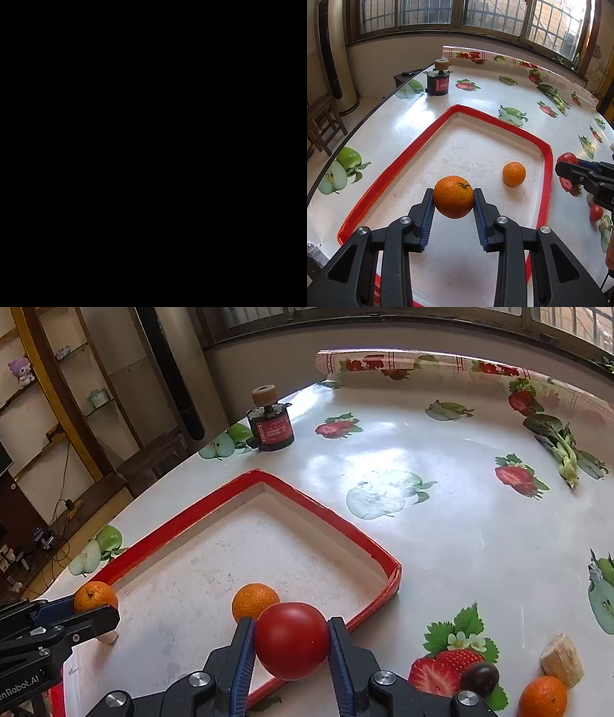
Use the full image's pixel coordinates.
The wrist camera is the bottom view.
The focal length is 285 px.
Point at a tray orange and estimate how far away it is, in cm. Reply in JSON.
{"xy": [255, 601], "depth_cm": 18.8}
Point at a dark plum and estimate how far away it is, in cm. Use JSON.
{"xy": [481, 678], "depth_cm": 12.5}
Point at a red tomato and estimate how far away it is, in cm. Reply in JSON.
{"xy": [291, 641], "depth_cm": 10.0}
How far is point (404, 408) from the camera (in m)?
0.404
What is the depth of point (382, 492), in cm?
27.9
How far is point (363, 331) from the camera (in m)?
1.009
